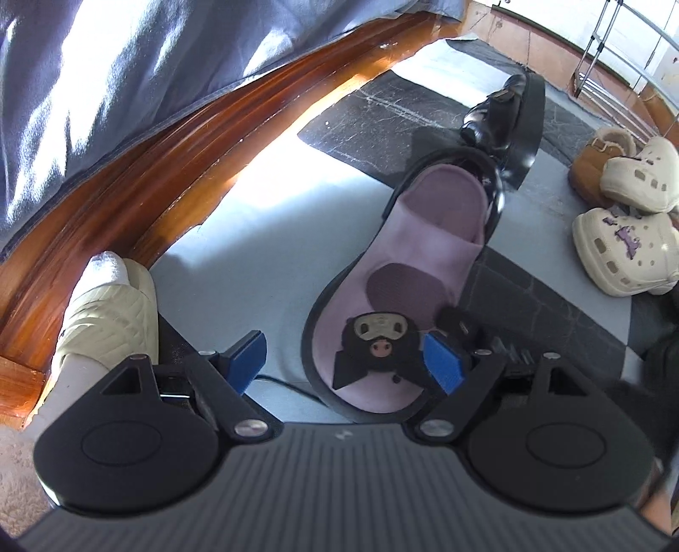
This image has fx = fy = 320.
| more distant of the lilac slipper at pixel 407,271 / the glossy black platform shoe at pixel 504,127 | The glossy black platform shoe. |
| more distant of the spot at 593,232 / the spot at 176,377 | The spot at 593,232. |
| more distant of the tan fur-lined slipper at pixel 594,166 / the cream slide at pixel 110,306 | The tan fur-lined slipper. |
